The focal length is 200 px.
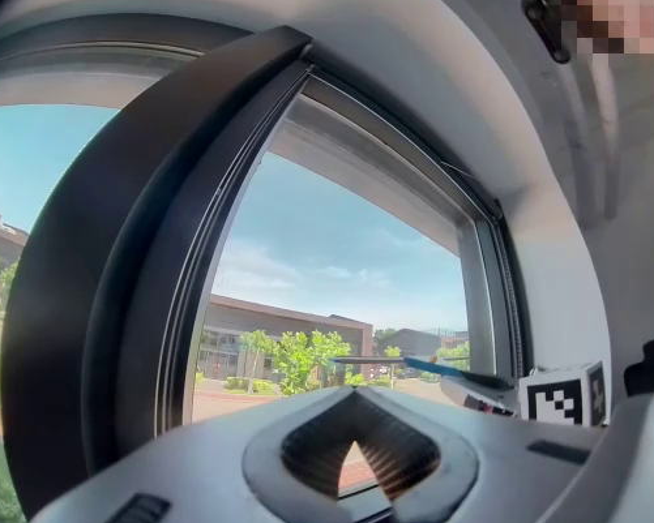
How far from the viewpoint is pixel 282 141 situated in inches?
17.44

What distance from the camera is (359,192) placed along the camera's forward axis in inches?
20.06

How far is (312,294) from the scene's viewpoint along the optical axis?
1.288ft

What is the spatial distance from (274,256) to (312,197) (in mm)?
166

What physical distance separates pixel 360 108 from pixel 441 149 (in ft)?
0.772

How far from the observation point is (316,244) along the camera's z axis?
1.391ft

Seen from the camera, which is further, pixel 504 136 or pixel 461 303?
pixel 461 303

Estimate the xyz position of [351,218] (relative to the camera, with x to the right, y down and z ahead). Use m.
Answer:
(0.059, -0.107, 0.480)

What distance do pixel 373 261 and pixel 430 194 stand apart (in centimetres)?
36.0

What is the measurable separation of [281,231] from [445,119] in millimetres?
527

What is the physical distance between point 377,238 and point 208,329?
424mm

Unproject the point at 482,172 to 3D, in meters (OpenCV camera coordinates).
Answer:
(0.521, -0.328, 0.538)

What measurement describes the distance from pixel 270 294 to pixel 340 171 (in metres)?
0.353

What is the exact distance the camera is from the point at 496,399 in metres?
0.125

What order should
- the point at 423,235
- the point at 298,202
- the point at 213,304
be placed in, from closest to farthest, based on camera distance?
the point at 213,304, the point at 298,202, the point at 423,235

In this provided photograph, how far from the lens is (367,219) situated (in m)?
0.500

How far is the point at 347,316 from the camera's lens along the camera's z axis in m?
0.409

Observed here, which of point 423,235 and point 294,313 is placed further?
point 423,235

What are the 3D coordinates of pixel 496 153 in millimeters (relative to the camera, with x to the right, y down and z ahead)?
(513, -364, 454)

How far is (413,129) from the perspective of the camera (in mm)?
409

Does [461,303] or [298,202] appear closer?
[298,202]

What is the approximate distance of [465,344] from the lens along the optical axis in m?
0.547

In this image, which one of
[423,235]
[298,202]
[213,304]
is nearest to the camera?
[213,304]
